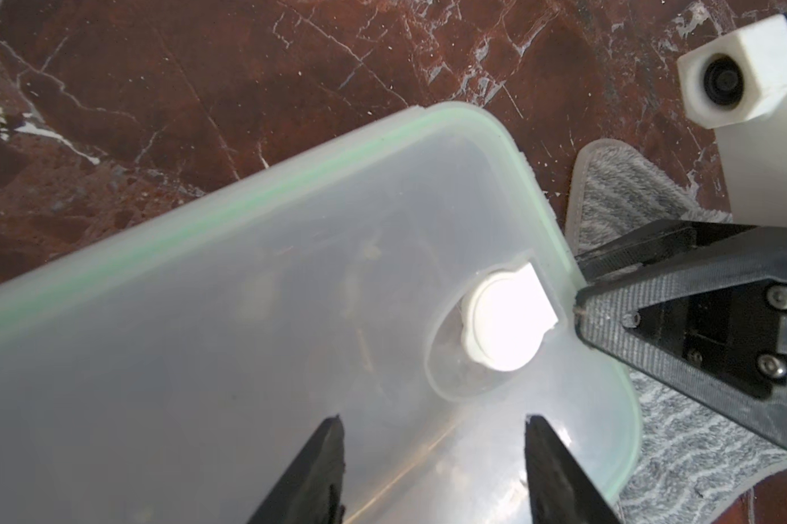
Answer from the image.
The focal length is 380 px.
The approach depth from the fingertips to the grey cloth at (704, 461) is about 8 centimetres.
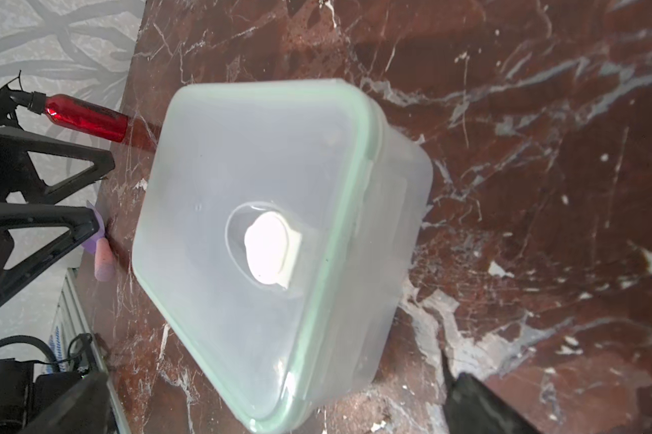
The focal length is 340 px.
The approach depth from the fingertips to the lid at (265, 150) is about 9 centimetres.
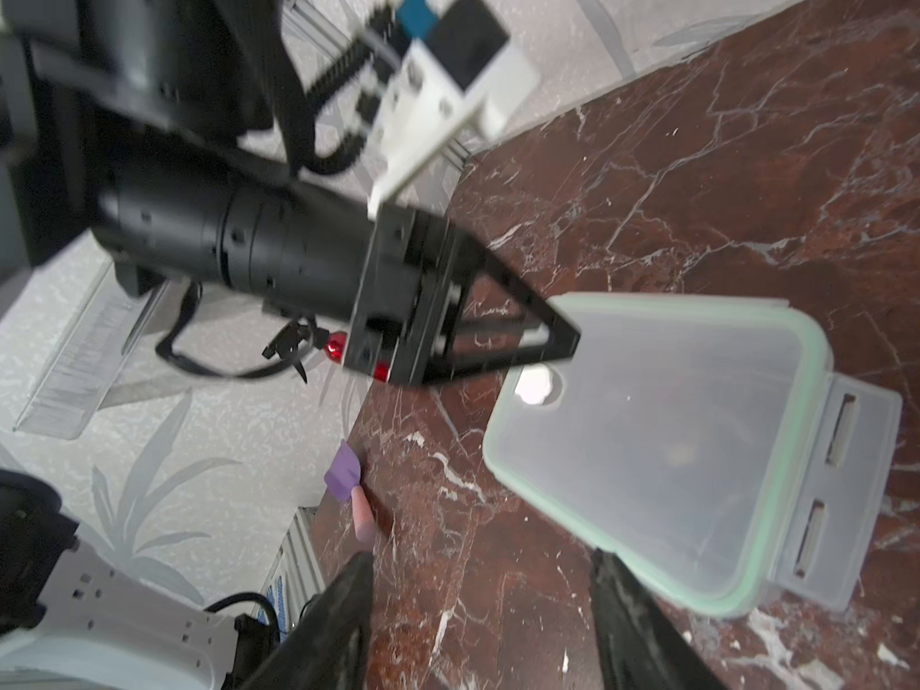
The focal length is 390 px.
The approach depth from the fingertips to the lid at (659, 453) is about 10 centimetres.
